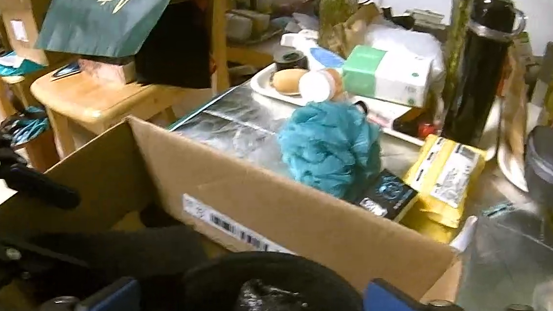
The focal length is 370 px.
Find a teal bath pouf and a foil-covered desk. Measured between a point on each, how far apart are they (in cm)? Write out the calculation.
Teal bath pouf: pixel (327, 147), depth ≈ 38.4 cm
Foil-covered desk: pixel (225, 118), depth ≈ 57.7 cm
Difference in the image plane ≈ 14.3 cm
Depth difference = 57.7 - 38.4 = 19.3 cm
Total distance = √(difference in the image plane² + depth difference²) = √(14.3² + 19.3²) = 24.0 cm
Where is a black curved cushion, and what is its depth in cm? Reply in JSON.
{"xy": [274, 269], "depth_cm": 22.4}
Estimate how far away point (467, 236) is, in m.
0.363
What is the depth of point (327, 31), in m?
0.655
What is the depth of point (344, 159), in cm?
38.3
